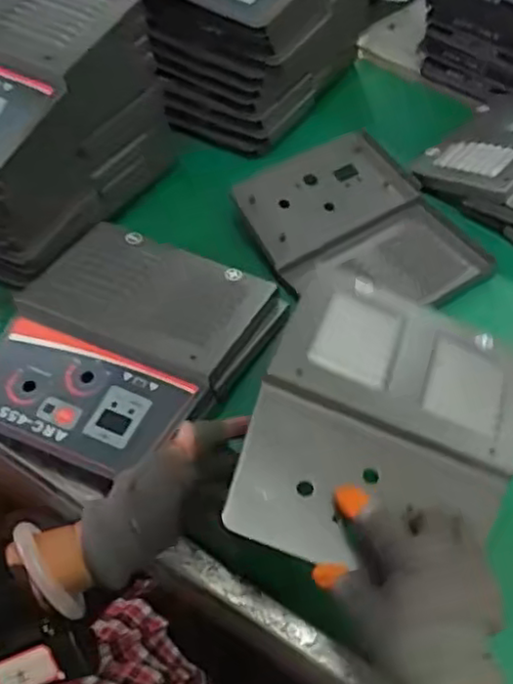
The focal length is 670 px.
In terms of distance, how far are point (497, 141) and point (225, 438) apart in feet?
1.517

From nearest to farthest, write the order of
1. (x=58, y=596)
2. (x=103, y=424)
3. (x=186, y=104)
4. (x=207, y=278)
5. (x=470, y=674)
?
(x=470, y=674) → (x=58, y=596) → (x=103, y=424) → (x=207, y=278) → (x=186, y=104)

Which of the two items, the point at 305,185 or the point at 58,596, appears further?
the point at 305,185

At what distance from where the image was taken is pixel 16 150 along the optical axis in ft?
1.936

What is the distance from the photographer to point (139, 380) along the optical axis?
55.4 cm

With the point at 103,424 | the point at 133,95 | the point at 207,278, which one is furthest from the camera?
the point at 133,95

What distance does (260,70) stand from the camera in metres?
0.719

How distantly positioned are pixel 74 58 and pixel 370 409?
368 millimetres

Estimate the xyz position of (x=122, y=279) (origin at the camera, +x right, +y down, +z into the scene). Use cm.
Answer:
(-11.1, -4.9, 62.4)

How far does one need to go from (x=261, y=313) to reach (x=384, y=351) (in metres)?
0.145

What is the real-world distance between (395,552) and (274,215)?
414mm

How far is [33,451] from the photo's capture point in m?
0.552

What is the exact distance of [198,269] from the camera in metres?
0.626

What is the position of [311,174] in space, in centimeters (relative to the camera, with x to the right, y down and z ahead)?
(5.9, -16.4, 70.9)

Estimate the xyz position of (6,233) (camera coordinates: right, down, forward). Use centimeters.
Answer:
(-20.2, -8.4, 62.1)

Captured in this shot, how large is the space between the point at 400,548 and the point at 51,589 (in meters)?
0.224

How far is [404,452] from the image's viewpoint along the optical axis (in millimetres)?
434

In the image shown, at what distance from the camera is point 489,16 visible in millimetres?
757

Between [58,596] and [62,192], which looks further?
[62,192]

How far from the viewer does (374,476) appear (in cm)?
42.4

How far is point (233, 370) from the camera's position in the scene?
0.570 m

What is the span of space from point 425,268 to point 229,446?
289 mm

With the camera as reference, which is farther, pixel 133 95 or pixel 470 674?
pixel 133 95
